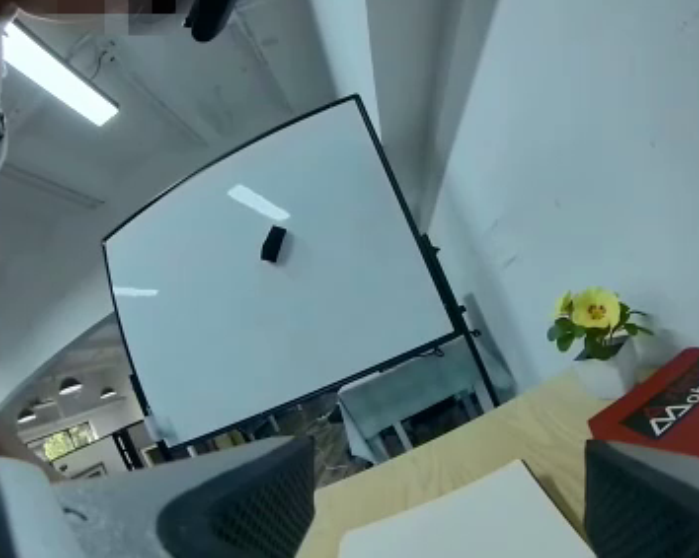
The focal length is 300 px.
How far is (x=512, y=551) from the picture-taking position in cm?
15.8

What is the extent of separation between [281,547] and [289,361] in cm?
92.2

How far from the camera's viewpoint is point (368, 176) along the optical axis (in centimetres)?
96.2

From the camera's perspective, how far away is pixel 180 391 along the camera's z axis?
1044mm

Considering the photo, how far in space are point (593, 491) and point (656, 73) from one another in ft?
1.130

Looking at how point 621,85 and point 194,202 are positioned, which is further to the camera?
point 194,202

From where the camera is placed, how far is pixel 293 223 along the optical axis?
39.29 inches

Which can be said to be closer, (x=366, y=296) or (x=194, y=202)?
(x=366, y=296)

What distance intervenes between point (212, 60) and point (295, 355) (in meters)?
2.555

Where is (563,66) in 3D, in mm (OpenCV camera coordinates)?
(244, -280, 268)

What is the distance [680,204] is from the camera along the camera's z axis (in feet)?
0.577

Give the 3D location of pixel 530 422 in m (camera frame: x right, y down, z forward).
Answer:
(0.246, 0.209, 0.342)

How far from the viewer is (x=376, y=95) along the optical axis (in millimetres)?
715

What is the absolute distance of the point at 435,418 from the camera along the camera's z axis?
7.390ft

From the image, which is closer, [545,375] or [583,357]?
[583,357]

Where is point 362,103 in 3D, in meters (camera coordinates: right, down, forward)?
(0.017, -0.620, 1.003)

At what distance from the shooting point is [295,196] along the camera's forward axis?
100.8cm

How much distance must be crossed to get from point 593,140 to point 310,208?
831 mm

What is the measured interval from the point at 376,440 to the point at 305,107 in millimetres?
2960

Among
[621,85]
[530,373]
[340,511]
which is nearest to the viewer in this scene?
[621,85]

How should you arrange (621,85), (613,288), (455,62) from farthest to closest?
(455,62)
(613,288)
(621,85)

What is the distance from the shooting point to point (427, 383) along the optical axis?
3.748 ft

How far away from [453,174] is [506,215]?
317 mm
